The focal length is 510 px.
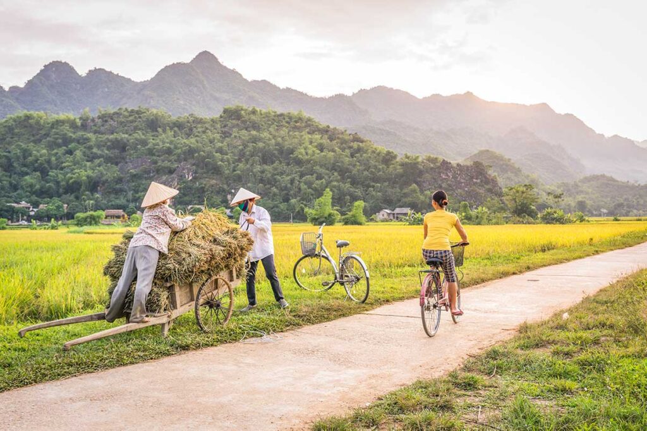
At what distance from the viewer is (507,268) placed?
1177cm

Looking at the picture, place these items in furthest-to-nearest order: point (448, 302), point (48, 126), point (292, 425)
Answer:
point (48, 126) → point (448, 302) → point (292, 425)

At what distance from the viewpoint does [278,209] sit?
68.7 metres

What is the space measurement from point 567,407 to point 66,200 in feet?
238

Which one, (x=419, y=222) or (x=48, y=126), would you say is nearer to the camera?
(x=419, y=222)

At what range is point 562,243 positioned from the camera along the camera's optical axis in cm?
1950

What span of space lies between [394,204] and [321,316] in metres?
72.4

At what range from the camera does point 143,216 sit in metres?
5.19

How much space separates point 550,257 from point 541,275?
3.97 metres

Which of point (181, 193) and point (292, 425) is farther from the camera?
point (181, 193)

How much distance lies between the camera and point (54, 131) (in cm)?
7581

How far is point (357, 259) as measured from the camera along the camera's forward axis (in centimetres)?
780

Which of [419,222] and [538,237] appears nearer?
[538,237]

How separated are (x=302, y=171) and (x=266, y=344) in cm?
7357

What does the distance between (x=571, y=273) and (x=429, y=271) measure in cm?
715

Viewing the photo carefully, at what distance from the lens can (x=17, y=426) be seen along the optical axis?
3270mm

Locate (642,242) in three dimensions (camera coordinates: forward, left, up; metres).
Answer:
(23.91, -15.05, -1.30)

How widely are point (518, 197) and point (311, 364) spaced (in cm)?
6383

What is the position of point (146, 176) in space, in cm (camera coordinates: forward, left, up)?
(7706, 2683, 590)

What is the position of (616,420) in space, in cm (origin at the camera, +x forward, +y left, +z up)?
(311, -180, -126)

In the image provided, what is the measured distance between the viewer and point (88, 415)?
11.3ft

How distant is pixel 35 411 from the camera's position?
139 inches

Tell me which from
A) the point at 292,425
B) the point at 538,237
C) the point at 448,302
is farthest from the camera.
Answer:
the point at 538,237
